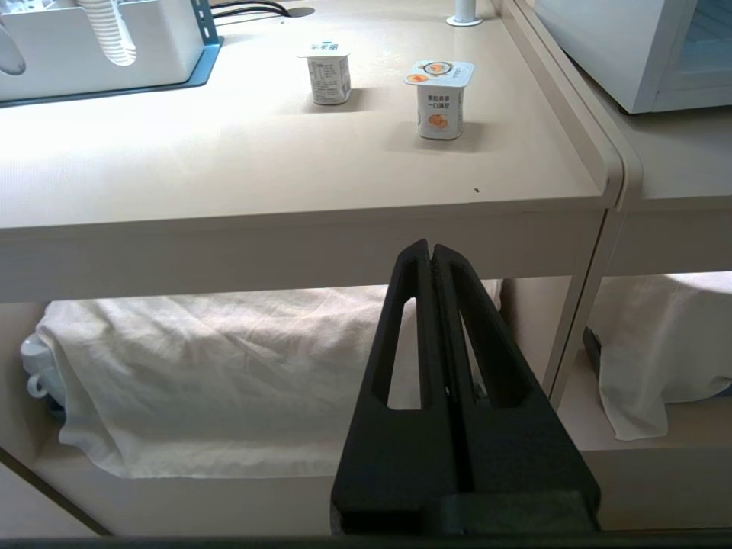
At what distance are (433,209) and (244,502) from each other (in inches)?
28.92

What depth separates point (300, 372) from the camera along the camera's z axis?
0.773 m

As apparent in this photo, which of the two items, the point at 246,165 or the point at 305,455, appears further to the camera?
the point at 305,455

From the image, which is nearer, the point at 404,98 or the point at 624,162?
the point at 624,162

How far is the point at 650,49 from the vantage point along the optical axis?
0.451 m

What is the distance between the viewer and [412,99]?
1.938 feet

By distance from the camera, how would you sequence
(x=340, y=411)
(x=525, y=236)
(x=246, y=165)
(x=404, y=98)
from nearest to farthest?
(x=525, y=236) < (x=246, y=165) < (x=404, y=98) < (x=340, y=411)

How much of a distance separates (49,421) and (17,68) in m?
0.572

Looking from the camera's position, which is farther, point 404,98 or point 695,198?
point 404,98

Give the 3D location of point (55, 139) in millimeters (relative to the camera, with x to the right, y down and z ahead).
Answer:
(-360, -156, 588)

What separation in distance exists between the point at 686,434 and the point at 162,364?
852 millimetres

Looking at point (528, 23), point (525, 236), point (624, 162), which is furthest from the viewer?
point (528, 23)

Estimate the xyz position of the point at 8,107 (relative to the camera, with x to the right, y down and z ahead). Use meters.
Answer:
(-0.471, -0.221, 0.673)

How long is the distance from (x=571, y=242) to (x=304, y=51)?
0.362 m

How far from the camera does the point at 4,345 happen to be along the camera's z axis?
0.790m

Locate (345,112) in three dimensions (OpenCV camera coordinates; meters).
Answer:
(-0.024, -0.189, 0.579)

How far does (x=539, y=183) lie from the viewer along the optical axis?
44.2 centimetres

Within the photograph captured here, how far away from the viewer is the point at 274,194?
18.34 inches

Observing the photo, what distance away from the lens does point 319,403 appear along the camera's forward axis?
793mm

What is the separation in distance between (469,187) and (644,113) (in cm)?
24.1

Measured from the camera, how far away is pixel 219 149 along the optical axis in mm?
541

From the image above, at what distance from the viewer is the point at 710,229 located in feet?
1.449

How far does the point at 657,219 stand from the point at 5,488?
1.043 meters
